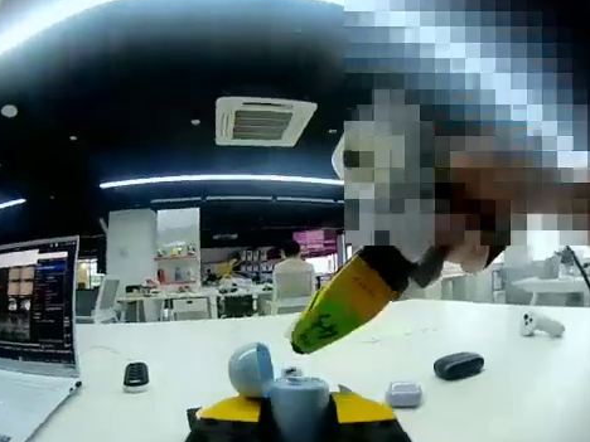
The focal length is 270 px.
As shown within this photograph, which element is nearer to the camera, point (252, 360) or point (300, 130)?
point (252, 360)

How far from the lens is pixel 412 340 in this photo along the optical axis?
0.542m

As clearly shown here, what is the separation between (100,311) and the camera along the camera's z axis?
164.6cm

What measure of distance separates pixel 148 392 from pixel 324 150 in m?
3.591

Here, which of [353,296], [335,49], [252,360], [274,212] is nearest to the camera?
[252,360]

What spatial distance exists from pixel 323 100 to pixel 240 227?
3.639 m

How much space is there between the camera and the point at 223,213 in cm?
552.9

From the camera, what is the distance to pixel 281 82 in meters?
2.227

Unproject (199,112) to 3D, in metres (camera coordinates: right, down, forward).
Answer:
(-0.976, -1.170, 2.500)

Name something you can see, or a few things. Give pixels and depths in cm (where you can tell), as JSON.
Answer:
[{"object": "pale lilac case", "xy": [404, 393], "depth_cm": 25.3}, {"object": "light-blue earbud case", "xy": [294, 404], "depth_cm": 7.4}, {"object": "open laptop", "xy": [8, 326]}, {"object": "white counter", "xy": [140, 414], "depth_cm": 22.8}, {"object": "black oval case", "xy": [458, 365], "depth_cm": 30.3}]

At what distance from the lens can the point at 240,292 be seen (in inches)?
127.13

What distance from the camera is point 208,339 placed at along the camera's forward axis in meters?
0.676

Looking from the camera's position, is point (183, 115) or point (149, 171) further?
point (149, 171)

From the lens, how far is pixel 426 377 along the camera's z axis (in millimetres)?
327

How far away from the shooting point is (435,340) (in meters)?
0.517

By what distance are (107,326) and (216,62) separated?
2.055m

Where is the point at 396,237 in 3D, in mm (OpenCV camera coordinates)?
(48, 7, 119)

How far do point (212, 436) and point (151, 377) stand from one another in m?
0.439
